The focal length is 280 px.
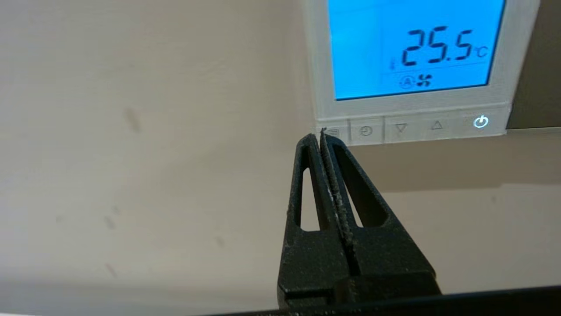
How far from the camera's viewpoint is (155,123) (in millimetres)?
166

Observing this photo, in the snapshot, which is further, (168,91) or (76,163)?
(76,163)

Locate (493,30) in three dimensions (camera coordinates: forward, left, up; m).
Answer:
(0.103, -0.078, 0.047)

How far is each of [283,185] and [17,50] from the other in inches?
6.58

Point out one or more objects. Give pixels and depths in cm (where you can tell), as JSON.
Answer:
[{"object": "white wall control panel", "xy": [412, 104], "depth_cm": 12.1}, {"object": "lit power button", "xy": [481, 121], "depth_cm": 11.9}, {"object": "end button", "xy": [335, 131]}, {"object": "lit blue screen", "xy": [372, 57], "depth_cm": 11.4}]

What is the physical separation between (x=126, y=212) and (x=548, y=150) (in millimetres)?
260

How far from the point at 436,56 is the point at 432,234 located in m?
0.111

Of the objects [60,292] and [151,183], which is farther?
[60,292]

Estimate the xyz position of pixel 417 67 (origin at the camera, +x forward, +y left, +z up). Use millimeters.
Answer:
(113, -54, 37)

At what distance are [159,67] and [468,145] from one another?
164 millimetres

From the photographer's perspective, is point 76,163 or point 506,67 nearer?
point 506,67

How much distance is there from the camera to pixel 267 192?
17.8 centimetres

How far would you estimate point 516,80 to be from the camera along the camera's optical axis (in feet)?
0.361

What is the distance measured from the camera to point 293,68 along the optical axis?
0.137 m

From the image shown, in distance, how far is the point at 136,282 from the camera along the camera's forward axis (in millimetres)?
256

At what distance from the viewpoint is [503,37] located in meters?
0.103

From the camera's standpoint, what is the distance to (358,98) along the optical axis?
123 mm

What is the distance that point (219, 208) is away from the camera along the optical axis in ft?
0.631
